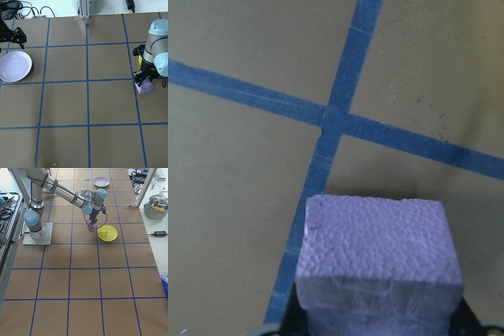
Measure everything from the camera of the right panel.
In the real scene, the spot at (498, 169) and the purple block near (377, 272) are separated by 9.4 centimeters, point to point.
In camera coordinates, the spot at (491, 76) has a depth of 16.6 centimeters.
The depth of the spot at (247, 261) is 20.7 centimeters.
